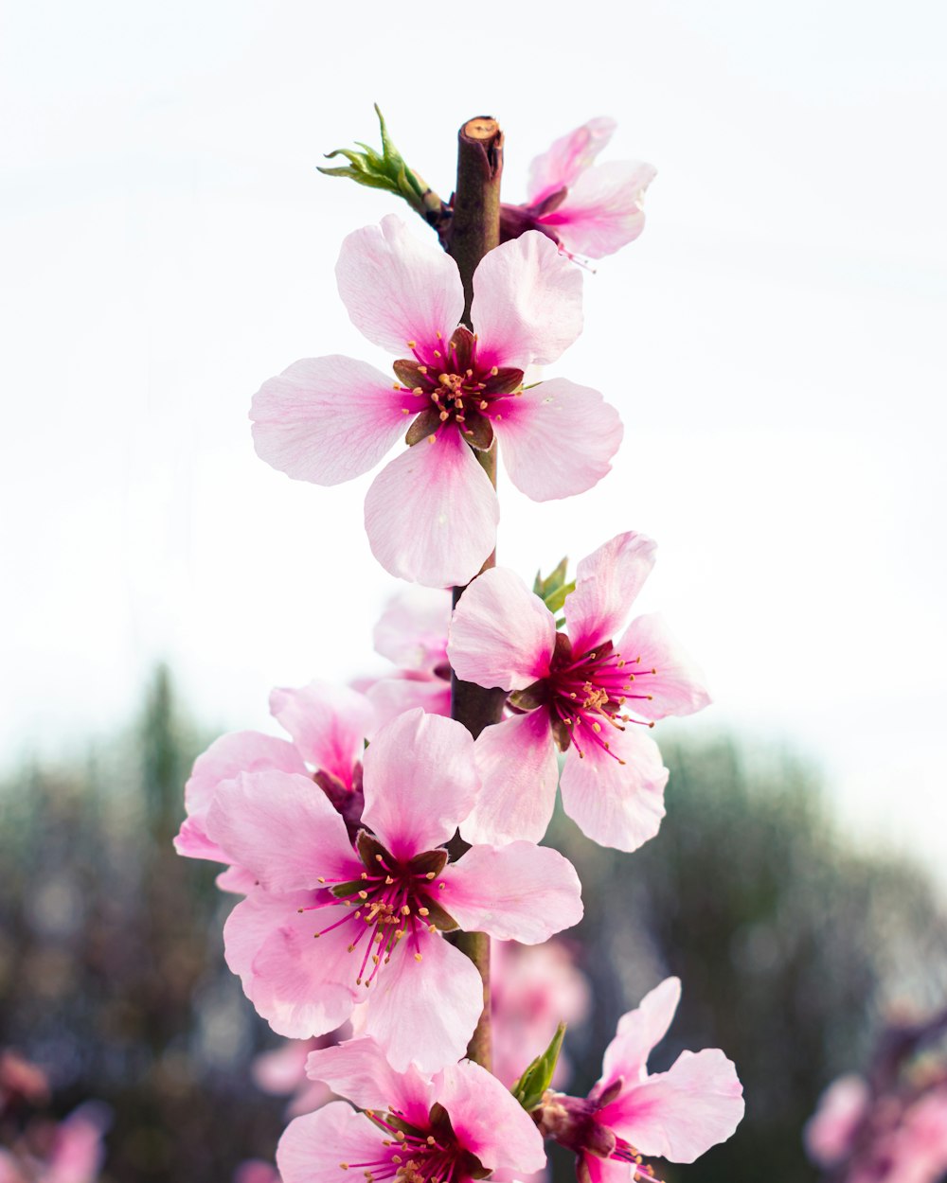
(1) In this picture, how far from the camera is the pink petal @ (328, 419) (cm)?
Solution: 18.6 centimeters
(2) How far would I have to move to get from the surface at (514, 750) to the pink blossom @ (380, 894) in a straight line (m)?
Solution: 0.021 meters
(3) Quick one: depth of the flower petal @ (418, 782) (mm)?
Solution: 175 millimeters
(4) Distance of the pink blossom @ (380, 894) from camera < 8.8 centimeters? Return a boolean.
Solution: false
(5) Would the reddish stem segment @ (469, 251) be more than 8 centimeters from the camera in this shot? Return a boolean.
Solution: true
